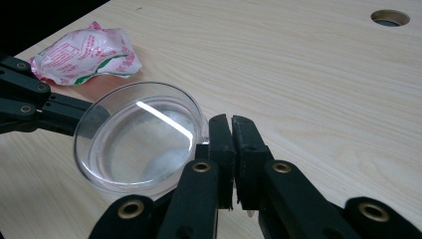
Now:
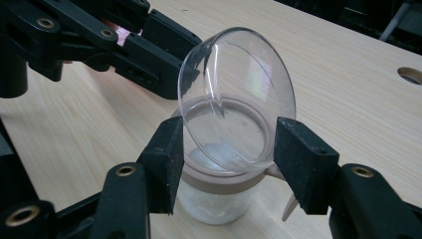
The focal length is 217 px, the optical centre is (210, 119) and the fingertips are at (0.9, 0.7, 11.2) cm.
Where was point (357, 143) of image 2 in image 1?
[332, 109]
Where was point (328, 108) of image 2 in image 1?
[298, 76]
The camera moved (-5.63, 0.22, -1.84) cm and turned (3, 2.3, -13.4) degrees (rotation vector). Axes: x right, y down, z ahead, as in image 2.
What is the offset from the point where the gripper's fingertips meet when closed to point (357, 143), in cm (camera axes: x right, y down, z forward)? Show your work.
Match in image 1: (332, 109)
Lens distortion: small
With the camera's turn undone = (332, 109) rotated by (-3, -2.3, 13.4) degrees = (319, 147)
Shift in x = 319 - 357 = -38 px
Pixels from centre = 319 - 210 = 109 px
Depth = (focal length × move right - pixels from centre × move ahead) / shift = (217 × (-5.63) - 109 × (-1.84)) / (-38) = (-1221.71 - (-200.56)) / (-38) = -1021.15 / (-38) = 26.9 cm
Right of the camera ≈ 18.5 cm
Down from the camera ≈ 3.1 cm
Offset = (right, down, depth) - fingertips = (18.5, 3.1, 26.9) - (0.9, 0.7, 11.2) = (17.6, 2.4, 15.7) cm
Between the fingers? no
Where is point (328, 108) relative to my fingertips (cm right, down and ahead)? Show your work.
Match in image 1: (298, 76)
Lens distortion: small
With the camera's turn undone = (298, 76) rotated by (-3, -2.3, 13.4) degrees = (294, 108)
Shift in x = 294 - 328 = -34 px
Pixels from centre = 294 - 210 = 84 px
Depth = (focal length × move right - pixels from centre × move ahead) / shift = (217 × (-5.63) - 84 × (-1.84)) / (-34) = (-1221.71 - (-154.56)) / (-34) = -1067.15 / (-34) = 31.4 cm
Right of the camera = (x - centre x) × depth / focal length = (328 - 210) × 31.4 / 217 = 17.1 cm
Down from the camera = (y - centre y) × depth / focal length = (108 - 119) × 31.4 / 217 = -1.6 cm
Offset = (right, down, depth) - fingertips = (17.1, -1.6, 31.4) - (0.9, 0.7, 11.2) = (16.2, -2.3, 20.2) cm
Between the fingers? no
